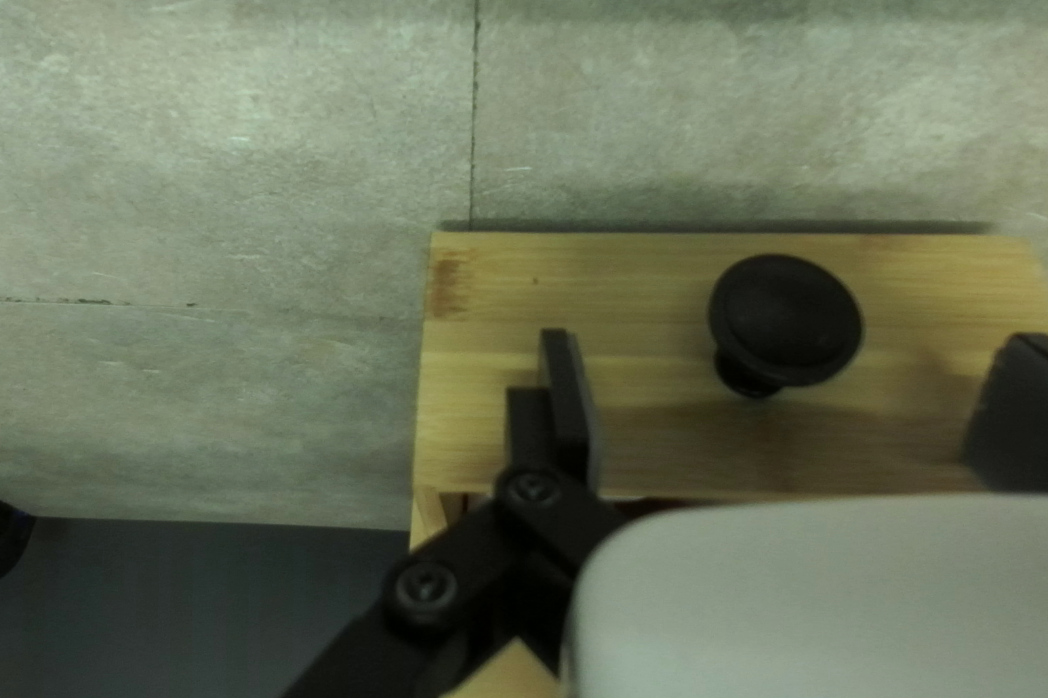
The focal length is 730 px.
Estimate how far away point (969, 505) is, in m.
0.081
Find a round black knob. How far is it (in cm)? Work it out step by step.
Location: (785, 322)
Endpoints: (713, 338), (855, 302)
Apparent size = √((855 − 713)² + (338 − 302)²) = 146 px
Physical size ≈ 3.2 cm
Distance from the camera = focal length × physical size / apparent size = 730 × 3.2 / 146 = 16.0 cm
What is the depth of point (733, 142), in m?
0.172
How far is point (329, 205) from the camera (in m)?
0.198
